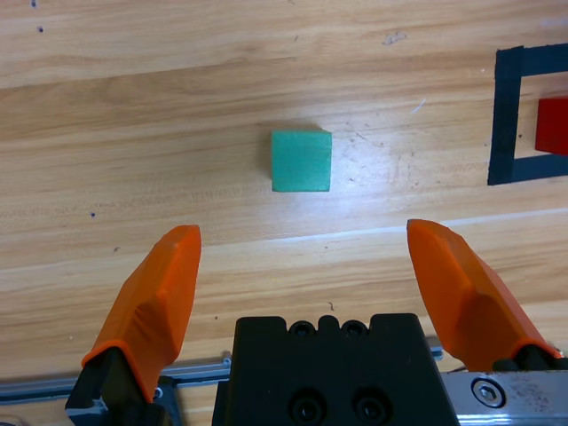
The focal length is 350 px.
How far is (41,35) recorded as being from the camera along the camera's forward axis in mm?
244

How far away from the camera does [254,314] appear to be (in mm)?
315

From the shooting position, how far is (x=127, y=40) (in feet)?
0.81

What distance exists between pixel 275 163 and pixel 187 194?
3.45 inches

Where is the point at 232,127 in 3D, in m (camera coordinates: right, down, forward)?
(-0.039, -0.068, 0.267)

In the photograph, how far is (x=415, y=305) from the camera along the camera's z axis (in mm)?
319

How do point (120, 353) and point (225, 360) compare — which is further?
point (225, 360)

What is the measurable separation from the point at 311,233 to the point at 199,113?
0.13 meters

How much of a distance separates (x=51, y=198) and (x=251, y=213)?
0.16m

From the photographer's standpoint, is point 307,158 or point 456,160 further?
point 456,160

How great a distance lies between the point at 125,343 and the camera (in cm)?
8.4

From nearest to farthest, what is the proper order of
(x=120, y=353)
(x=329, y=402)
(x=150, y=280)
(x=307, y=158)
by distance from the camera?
(x=329, y=402), (x=120, y=353), (x=150, y=280), (x=307, y=158)

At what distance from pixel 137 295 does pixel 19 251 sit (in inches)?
10.43

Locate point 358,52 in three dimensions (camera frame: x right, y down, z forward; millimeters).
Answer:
(55, -119, 254)

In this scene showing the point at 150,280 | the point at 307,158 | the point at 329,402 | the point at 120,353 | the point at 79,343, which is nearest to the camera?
the point at 329,402

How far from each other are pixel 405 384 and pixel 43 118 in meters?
0.30

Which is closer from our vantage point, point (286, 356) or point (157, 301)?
point (286, 356)

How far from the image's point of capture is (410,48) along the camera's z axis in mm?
254

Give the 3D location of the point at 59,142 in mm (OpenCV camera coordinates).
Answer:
(-171, -56, 265)

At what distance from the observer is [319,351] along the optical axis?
6.1 centimetres

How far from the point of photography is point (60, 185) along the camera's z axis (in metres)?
0.28

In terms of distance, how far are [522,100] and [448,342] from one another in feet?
0.81

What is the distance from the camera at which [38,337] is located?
31.5cm
